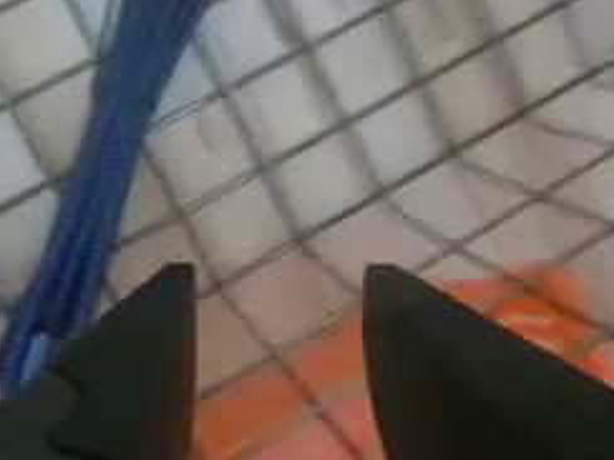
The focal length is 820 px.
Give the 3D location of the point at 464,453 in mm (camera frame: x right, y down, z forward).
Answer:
(14, 20, 78)

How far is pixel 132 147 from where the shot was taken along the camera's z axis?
0.226m

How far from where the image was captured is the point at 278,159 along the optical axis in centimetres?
25.0

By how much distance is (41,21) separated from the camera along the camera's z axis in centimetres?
22.2

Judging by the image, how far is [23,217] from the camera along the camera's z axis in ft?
0.744

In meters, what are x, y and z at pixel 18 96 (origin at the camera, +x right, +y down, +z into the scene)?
(-0.083, -0.038, 0.223)

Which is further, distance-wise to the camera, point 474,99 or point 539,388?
point 474,99

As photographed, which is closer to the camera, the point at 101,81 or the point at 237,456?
the point at 101,81

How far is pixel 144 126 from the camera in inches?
8.96

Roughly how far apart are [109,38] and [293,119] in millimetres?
61

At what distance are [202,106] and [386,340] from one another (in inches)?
6.17

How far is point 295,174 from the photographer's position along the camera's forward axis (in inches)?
9.95

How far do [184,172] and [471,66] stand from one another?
10.0 cm

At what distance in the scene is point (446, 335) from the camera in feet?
0.279

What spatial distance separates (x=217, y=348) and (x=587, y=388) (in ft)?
0.599

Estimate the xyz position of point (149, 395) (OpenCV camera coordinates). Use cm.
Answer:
(-1.4, 1.4, 6.9)

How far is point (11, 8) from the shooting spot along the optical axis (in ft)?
0.718

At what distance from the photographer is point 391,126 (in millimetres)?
261

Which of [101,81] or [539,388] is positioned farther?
[101,81]

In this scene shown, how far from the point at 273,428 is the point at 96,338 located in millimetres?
182

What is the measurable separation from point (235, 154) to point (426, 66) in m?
0.069

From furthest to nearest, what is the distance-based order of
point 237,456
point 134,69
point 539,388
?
point 237,456
point 134,69
point 539,388

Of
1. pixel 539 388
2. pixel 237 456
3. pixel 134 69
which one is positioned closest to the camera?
pixel 539 388
